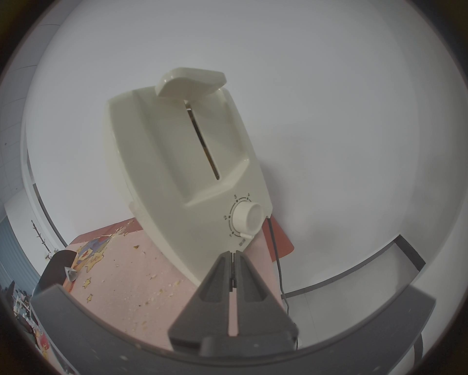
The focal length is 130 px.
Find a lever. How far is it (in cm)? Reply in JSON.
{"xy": [191, 82], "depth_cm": 6.2}
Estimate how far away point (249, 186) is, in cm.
12.1
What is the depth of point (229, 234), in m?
0.099
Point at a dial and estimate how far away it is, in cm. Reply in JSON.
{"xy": [245, 219], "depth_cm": 9.7}
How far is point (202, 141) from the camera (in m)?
0.093
